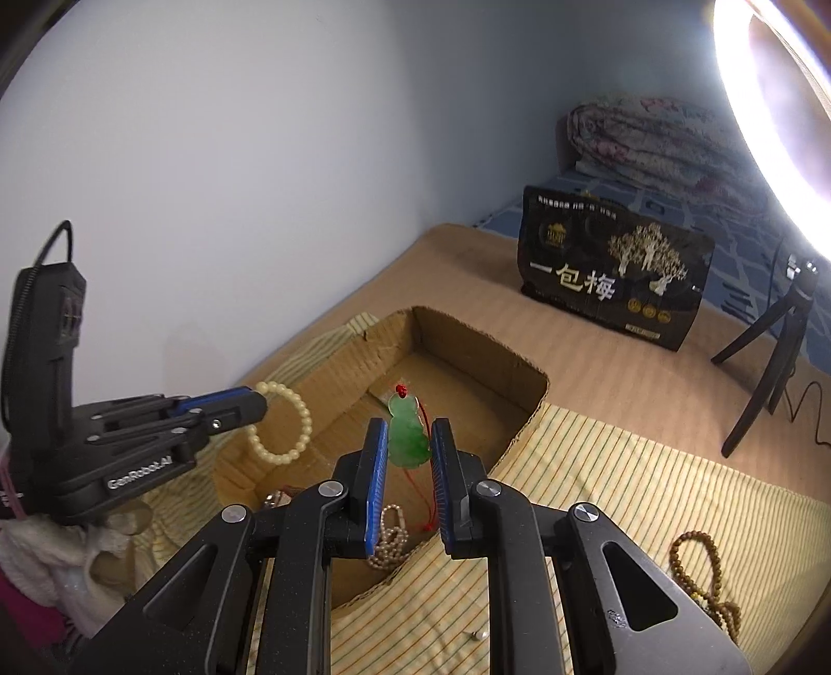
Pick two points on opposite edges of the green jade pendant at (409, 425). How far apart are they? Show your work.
Real size ~ 3.0 cm
Edge pixels: (409, 394), (409, 468)
Size in pixels = 468 - 394 = 74 px
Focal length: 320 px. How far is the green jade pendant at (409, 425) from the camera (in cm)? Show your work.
Depth = focal length * real size / size in pixels = 320 * 3.0 / 74 = 13.0 cm
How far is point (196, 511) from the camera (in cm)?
25.7
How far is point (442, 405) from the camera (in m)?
0.296
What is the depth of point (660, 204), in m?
0.603
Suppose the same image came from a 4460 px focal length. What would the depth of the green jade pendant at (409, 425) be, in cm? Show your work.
Depth = focal length * real size / size in pixels = 4460 * 3.0 / 74 = 180.8 cm
